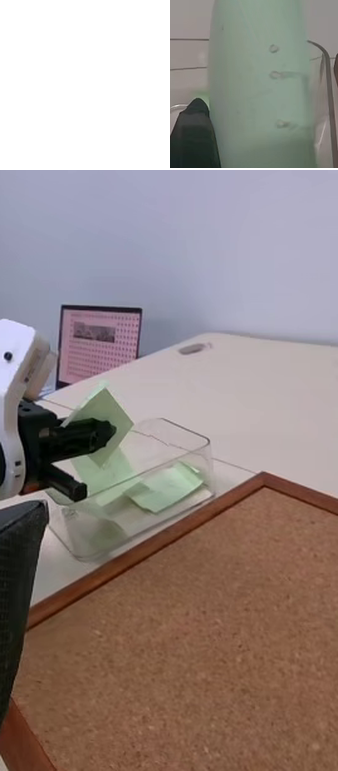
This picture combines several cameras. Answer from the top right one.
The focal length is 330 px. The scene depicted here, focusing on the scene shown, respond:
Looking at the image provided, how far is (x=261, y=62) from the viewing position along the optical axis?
6.4cm

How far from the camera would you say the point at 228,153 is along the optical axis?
0.063 m

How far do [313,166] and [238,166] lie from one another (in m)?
0.014

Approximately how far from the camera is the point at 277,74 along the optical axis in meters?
0.063

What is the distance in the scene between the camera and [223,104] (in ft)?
0.219

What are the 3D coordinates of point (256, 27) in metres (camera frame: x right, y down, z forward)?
(0.000, -0.011, 0.066)

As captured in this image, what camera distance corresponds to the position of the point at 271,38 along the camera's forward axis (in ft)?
0.216

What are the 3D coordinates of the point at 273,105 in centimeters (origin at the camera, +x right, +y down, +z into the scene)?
(0.3, 0.4, 6.1)

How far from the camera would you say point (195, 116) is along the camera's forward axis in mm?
77

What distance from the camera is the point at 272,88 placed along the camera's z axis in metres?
0.062

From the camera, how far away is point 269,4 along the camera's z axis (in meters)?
0.066

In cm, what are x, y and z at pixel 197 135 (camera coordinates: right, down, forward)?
(-1.2, 1.1, 6.8)

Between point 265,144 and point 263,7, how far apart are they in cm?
2.6

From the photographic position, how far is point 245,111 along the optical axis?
2.46 inches
